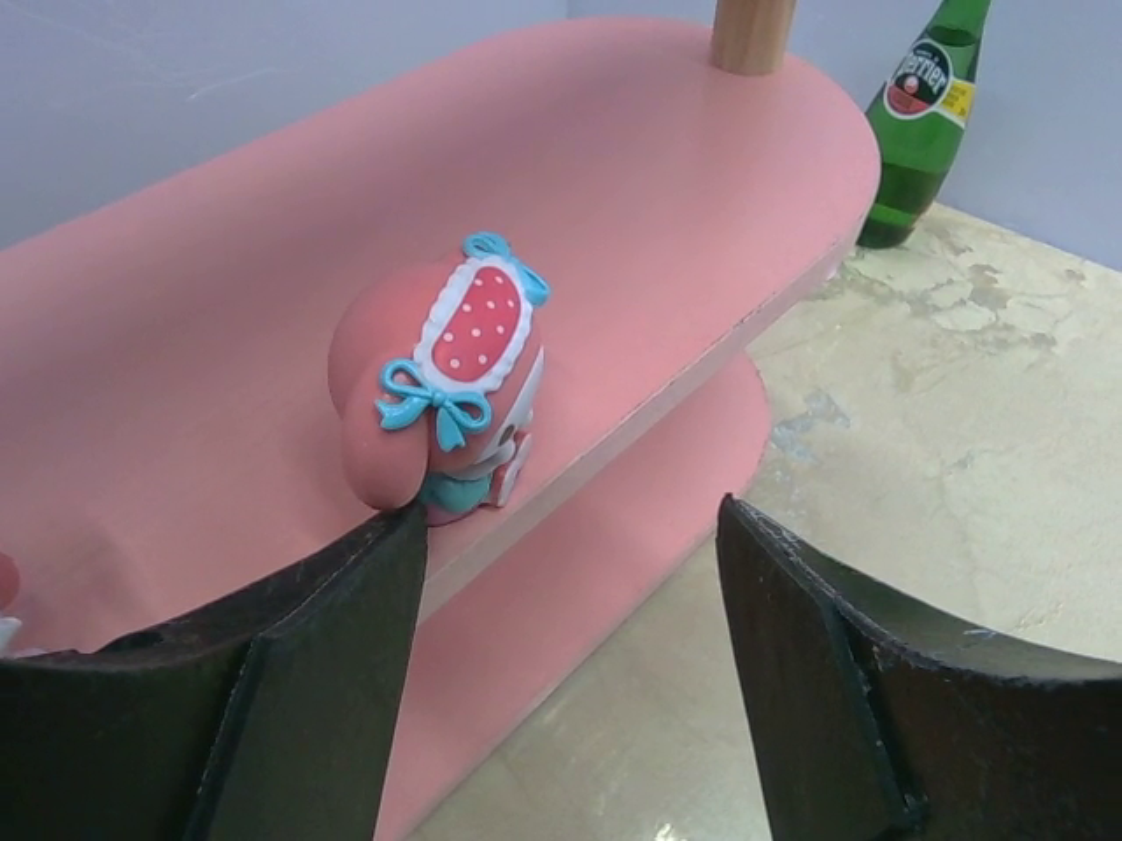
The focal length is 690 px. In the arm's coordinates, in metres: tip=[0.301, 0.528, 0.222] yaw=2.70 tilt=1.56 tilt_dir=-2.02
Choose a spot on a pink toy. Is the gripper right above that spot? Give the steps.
Pink toy: pixel (439, 358)
Spot straight below the gripper: (578, 759)
Gap right in the picture ~ -0.022 m
Gap up in the picture ~ 0.007 m
Picture right, in the arm's axes = (cos(yaw), sin(yaw)) = (cos(2.70), sin(2.70)) = (-0.904, 0.427)
Picture up, in the arm's axes = (-sin(yaw), cos(yaw)) = (-0.427, -0.904)
Move = gap right * picture right + gap up * picture up = -0.022 * (-0.904, 0.427) + 0.007 * (-0.427, -0.904) = (0.017, -0.016) m
Goal = tip + move = (0.301, 0.528) + (0.017, -0.016) = (0.318, 0.512) m
Length of the move = sqrt(0.017**2 + (-0.016)**2) = 0.023 m
Lined up (within 0.02 m)? 0.023 >= 0.02, so no
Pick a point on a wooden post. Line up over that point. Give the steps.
Wooden post: pixel (749, 27)
Spot straight below the gripper: (578, 759)
Gap right in the picture ~ 0.069 m
Gap up in the picture ~ 0.203 m
Picture right, in the arm's axes = (cos(yaw), sin(yaw)) = (cos(2.70), sin(2.70)) = (-0.904, 0.427)
Picture up, in the arm's axes = (-sin(yaw), cos(yaw)) = (-0.427, -0.904)
Move = gap right * picture right + gap up * picture up = 0.069 * (-0.904, 0.427) + 0.203 * (-0.427, -0.904) = (-0.149, -0.154) m
Goal = tip + move = (0.301, 0.528) + (-0.149, -0.154) = (0.152, 0.374) m
Length of the move = sqrt((-0.149)**2 + (-0.154)**2) = 0.214 m
Already lined up (within 0.02 m)? 0.214 >= 0.02, so no
